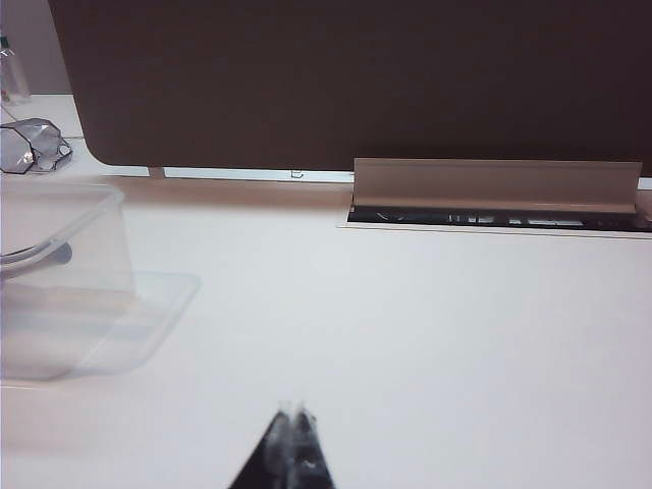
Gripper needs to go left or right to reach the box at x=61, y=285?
left
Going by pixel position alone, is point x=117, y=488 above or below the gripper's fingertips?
below
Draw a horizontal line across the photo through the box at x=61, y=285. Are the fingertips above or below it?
below
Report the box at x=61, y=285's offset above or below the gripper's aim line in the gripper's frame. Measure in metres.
down 0.128 meters
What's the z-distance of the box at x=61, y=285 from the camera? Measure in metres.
around 0.349 meters
